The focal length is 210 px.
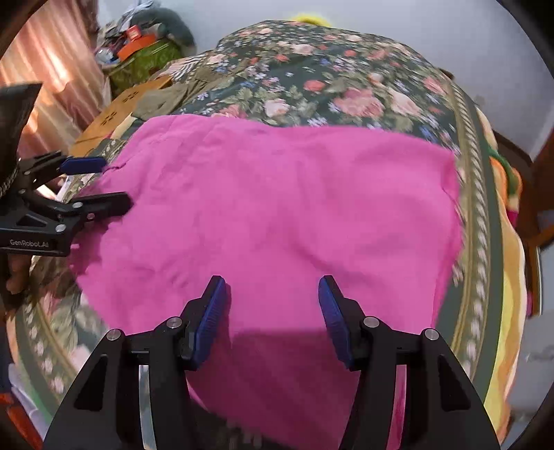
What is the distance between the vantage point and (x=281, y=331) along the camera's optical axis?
106mm

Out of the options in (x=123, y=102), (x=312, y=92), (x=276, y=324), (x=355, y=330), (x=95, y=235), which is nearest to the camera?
(x=355, y=330)

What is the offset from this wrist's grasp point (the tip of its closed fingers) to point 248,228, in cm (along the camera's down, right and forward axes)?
(-3.7, -1.6, 1.1)

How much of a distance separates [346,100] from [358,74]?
0.08 meters

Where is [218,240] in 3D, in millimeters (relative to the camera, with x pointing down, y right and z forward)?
(7, -34, 136)

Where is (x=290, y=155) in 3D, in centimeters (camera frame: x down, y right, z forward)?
(-6.2, 1.6, 17.2)

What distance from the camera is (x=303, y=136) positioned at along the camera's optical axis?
7.42 inches

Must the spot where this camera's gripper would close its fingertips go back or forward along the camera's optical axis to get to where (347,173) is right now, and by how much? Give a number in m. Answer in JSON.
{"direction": "forward", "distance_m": 0.023}

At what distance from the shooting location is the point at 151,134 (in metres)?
0.19

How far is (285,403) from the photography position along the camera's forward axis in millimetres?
87

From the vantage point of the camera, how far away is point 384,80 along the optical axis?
228 mm

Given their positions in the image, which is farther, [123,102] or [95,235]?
[123,102]

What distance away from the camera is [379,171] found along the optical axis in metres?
0.15

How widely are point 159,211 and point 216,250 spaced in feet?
0.19

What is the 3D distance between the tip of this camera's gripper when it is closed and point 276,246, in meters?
0.03

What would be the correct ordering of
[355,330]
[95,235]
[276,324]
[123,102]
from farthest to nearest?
1. [123,102]
2. [95,235]
3. [276,324]
4. [355,330]

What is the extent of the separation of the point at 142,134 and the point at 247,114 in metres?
0.13

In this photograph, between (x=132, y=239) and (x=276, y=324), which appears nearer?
(x=276, y=324)

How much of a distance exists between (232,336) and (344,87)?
30.5 centimetres

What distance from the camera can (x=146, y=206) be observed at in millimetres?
146

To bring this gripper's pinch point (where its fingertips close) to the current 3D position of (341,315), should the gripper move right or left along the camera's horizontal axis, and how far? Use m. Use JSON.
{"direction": "right", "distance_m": 0.028}

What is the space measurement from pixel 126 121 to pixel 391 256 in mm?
557

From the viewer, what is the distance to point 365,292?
112mm

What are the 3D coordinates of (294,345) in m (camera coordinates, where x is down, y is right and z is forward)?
(0.062, 0.012, 0.102)

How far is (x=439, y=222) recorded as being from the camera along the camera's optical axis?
12.5 centimetres

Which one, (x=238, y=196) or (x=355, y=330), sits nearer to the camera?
(x=355, y=330)

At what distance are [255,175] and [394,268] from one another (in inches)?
4.74
